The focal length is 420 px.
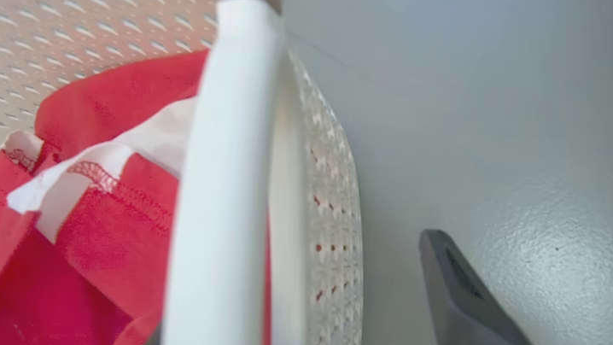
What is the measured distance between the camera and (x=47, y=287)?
0.467ft

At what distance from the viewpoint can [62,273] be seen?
0.473 feet

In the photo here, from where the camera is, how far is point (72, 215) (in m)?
0.144

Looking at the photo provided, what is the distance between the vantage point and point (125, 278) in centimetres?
14.0

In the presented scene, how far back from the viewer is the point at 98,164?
0.478 ft

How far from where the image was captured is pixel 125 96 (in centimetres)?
19.4

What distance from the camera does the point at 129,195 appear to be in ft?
0.471

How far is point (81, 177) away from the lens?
14.4 cm

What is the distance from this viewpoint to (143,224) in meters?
0.141
